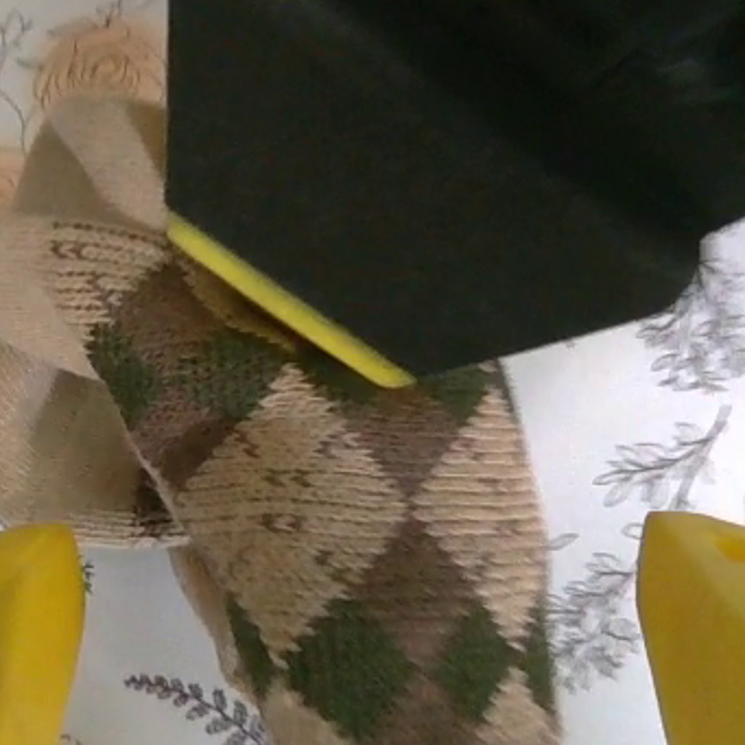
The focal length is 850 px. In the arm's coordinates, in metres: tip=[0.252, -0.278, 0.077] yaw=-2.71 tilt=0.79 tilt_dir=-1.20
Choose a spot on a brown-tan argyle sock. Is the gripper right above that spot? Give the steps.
Brown-tan argyle sock: pixel (352, 523)
Where the gripper would land: (348, 560)
Offset right in the picture ≈ 0.001 m
Offset up in the picture ≈ 0.005 m
Picture right, in the arm's axes = (cos(yaw), sin(yaw)) = (cos(-2.71), sin(-2.71)) = (-0.908, -0.418)
Picture up, in the arm's axes = (-sin(yaw), cos(yaw)) = (0.418, -0.908)
Move = offset right * picture right + offset up * picture up = 0.001 * (-0.908, -0.418) + 0.005 * (0.418, -0.908) = (0.001, -0.005) m
Goal = tip + move = (0.252, -0.278) + (0.001, -0.005) = (0.253, -0.283) m
Distance to move = sqrt(0.001^2 + (-0.005)^2) = 0.005 m
Lined up (within 0.02 m)? 0.005 < 0.02, so yes
